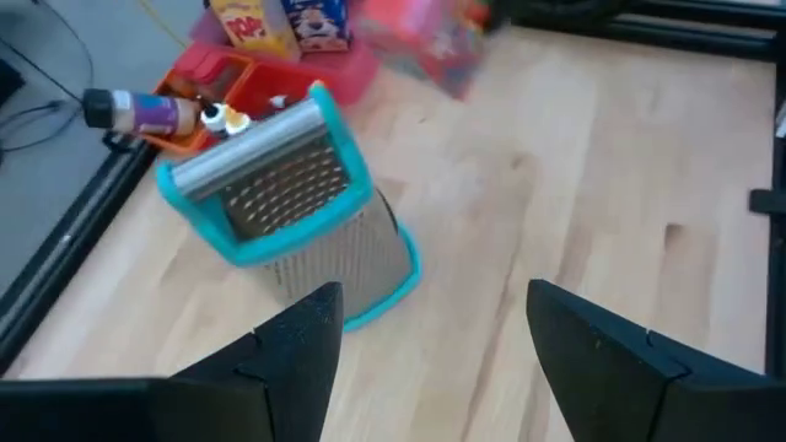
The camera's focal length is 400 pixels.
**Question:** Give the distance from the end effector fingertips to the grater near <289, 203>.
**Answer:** 178 mm

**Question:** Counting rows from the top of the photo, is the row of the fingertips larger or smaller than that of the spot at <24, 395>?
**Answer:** smaller

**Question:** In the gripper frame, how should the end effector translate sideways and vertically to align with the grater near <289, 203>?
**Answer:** left: 82 mm and down: 21 mm

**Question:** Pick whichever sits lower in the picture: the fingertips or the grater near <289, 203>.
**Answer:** the fingertips

